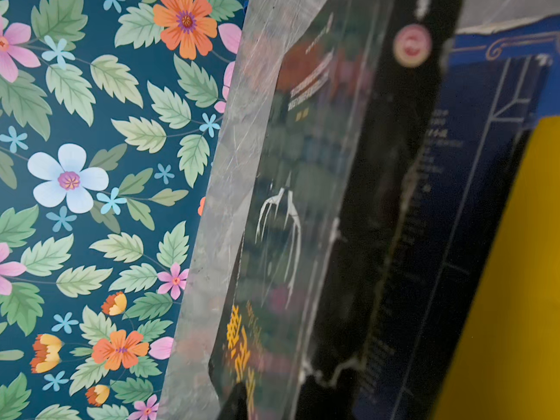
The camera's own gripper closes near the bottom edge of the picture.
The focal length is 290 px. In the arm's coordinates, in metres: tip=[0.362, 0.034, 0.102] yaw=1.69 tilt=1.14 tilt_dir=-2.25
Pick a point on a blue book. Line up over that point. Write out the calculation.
Blue book: at (498, 114)
Spot straight below the gripper: (276, 397)
Offset right in the picture ≈ 0.059 m
Offset up in the picture ≈ 0.082 m
Picture right, in the arm's axes = (cos(yaw), sin(yaw)) = (cos(1.69), sin(1.69)) = (-0.119, 0.993)
Picture up, in the arm's axes = (-sin(yaw), cos(yaw)) = (-0.993, -0.119)
Move = offset right × picture right + offset up × picture up = 0.059 × (-0.119, 0.993) + 0.082 × (-0.993, -0.119) = (-0.088, 0.049) m
Target = tip + move = (0.362, 0.034) + (-0.088, 0.049) = (0.274, 0.083) m
Length of the move = √((-0.088)² + 0.049²) = 0.101 m
Lined up before moving (within 0.02 m)? 0.101 ≥ 0.02, so no
